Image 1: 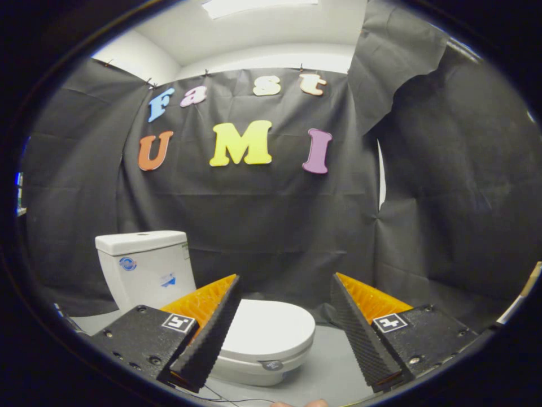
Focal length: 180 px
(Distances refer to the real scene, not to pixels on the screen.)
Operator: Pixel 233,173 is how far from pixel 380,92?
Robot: roughly 100.0 cm
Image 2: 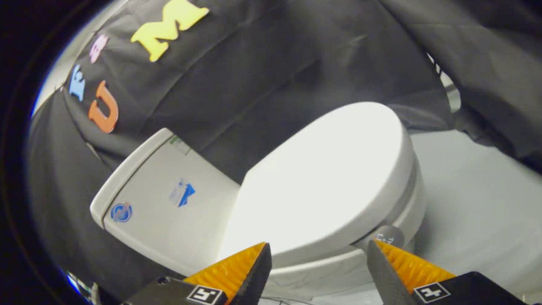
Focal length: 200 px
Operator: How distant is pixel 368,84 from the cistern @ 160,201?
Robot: roughly 101.1 cm
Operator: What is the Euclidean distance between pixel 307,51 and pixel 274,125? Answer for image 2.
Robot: roughly 48.2 cm
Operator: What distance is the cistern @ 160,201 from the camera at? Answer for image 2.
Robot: roughly 42.2 cm
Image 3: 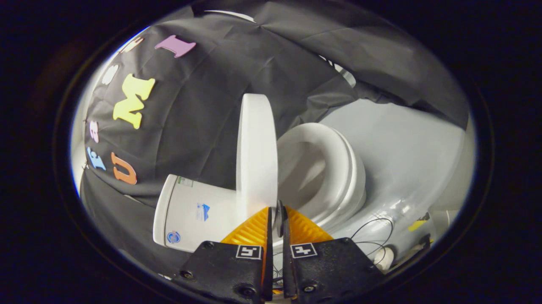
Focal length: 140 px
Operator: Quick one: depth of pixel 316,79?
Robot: roughly 75.3 cm
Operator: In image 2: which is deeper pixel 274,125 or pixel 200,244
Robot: pixel 274,125
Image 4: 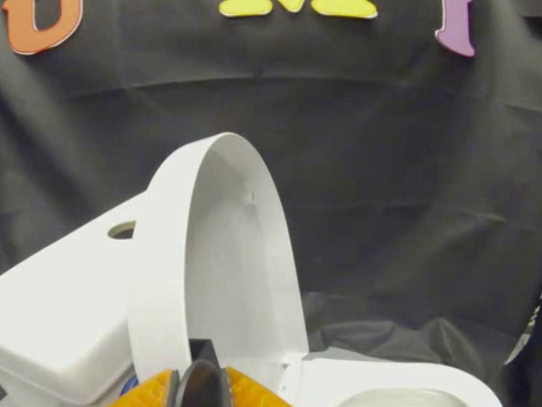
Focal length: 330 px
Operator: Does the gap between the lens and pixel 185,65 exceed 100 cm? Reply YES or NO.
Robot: NO
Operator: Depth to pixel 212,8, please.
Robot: roughly 74.1 cm
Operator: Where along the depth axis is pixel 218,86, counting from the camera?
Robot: roughly 84.2 cm
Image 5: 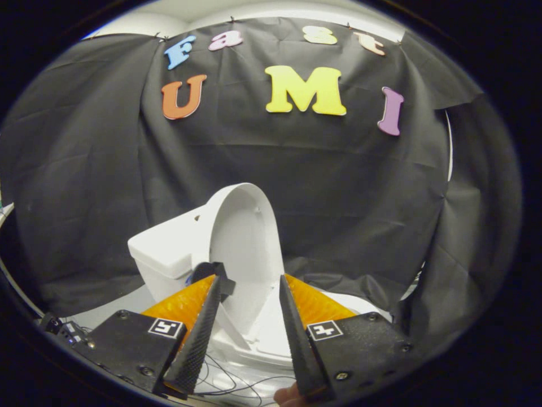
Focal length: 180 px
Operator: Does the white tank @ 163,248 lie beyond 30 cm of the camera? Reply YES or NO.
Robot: NO
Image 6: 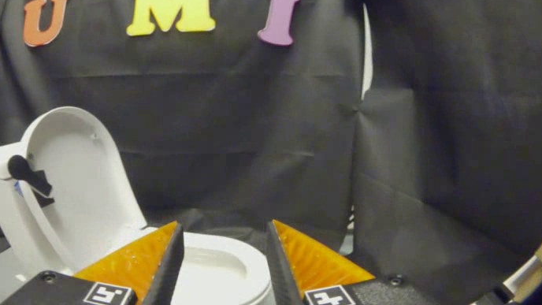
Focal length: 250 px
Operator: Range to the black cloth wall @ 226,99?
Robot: roughly 108.9 cm
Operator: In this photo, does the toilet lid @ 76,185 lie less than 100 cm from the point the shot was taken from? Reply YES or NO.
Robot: YES
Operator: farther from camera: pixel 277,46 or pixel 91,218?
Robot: pixel 277,46
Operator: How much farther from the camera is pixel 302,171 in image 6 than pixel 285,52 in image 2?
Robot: 37.7 cm
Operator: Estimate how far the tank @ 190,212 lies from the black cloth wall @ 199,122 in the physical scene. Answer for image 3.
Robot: roughly 68.7 cm
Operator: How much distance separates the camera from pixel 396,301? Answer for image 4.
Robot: roughly 108.5 cm
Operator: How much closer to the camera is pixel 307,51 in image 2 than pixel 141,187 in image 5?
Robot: 17.9 cm
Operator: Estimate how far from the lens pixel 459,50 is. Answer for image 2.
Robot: roughly 27.6 cm
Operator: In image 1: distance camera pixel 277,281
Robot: roughly 114.6 cm
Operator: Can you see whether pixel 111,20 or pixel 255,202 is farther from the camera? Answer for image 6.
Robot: pixel 255,202
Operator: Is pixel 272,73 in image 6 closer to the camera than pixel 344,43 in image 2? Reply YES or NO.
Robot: NO
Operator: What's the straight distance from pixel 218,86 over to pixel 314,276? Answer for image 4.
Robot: roughly 75.1 cm
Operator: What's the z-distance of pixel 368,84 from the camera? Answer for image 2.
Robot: roughly 83.9 cm
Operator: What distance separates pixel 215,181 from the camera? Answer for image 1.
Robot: roughly 113.6 cm
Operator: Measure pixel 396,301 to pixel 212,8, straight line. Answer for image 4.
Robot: roughly 121.7 cm
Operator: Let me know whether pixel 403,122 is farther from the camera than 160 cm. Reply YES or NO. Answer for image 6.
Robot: NO
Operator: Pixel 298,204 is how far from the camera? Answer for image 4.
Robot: roughly 98.1 cm
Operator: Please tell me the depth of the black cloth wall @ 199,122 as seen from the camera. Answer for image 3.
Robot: roughly 81.1 cm
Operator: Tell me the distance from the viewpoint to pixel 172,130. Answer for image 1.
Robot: roughly 115.8 cm
